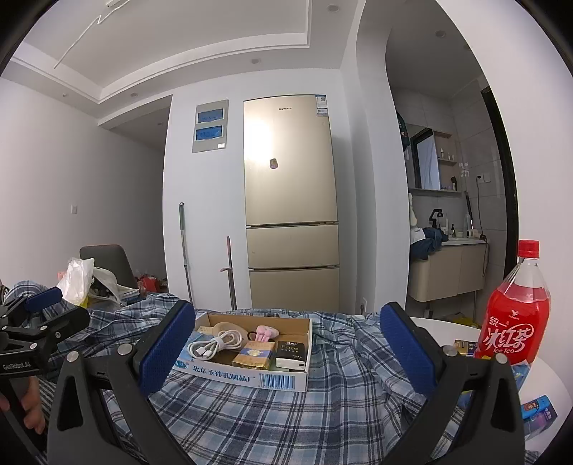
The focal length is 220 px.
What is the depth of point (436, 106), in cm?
156.7
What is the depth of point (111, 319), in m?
0.366
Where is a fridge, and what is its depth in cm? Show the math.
Location: (289, 165)
Edges: (245, 206), (336, 203)
Size in pixels = √((336 − 245)² + (206 − 203)²) = 91 px
True size ≈ 51.9 cm
Distance = focal length × true size ÷ size in pixels = 220 × 51.9 ÷ 91 = 125.5 cm
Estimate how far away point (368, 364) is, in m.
0.284
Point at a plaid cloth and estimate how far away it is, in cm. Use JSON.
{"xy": [355, 410], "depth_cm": 20.2}
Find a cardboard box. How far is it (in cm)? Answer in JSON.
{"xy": [297, 330], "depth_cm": 43.7}
